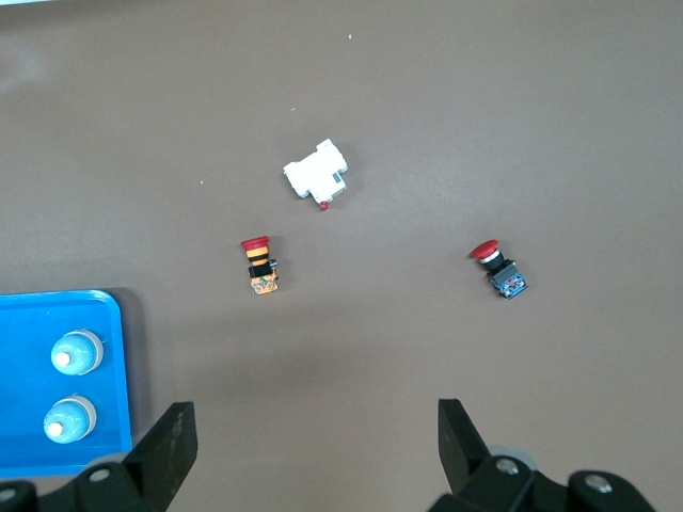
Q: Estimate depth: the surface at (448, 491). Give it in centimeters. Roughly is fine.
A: around 59 cm
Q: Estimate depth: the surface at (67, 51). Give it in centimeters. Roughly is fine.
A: around 59 cm
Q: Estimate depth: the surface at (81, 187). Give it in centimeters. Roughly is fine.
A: around 60 cm
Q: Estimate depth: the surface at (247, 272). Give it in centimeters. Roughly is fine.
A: around 59 cm
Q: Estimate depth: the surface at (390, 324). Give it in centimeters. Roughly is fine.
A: around 59 cm
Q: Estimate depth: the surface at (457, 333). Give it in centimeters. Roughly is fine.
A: around 58 cm
